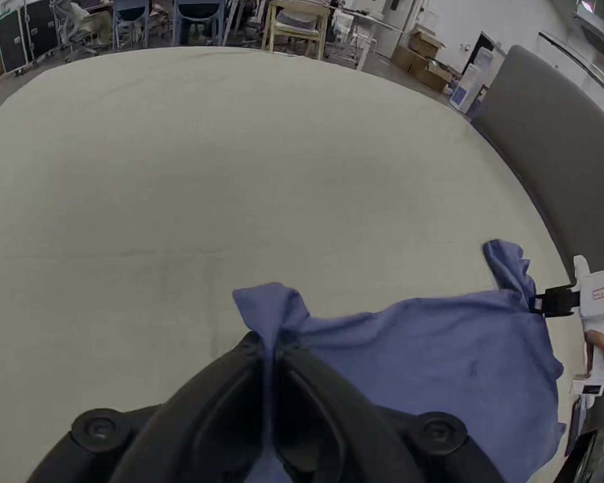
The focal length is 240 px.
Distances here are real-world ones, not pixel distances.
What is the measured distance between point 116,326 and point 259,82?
0.56m

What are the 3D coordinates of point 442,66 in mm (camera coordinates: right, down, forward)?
(3084, -3542, 3556)

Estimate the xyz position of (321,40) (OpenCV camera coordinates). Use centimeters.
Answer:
(27.7, -202.5, 185.3)

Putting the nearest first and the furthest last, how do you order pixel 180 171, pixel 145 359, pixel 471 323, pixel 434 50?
pixel 145 359 → pixel 471 323 → pixel 180 171 → pixel 434 50

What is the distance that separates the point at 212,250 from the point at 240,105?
1.045 ft

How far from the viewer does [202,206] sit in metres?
0.25

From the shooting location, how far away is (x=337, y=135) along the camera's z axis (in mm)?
413

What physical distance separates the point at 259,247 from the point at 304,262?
0.162 ft

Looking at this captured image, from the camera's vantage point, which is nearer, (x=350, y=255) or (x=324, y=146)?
(x=350, y=255)

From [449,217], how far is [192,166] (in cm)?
41.8

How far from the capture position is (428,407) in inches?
6.34

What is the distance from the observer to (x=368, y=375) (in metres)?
0.17

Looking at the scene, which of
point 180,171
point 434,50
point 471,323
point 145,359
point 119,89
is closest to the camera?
point 145,359

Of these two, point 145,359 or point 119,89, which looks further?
point 119,89

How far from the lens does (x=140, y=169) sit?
256mm

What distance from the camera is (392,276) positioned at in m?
0.27

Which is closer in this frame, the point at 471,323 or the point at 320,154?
the point at 471,323

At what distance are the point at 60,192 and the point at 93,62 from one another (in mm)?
766

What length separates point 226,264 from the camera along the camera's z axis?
0.736 feet

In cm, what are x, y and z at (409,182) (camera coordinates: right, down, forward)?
(19.3, -10.1, 39.1)

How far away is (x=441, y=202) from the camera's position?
391 millimetres

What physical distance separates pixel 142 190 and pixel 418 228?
0.38m

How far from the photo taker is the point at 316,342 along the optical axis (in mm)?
172
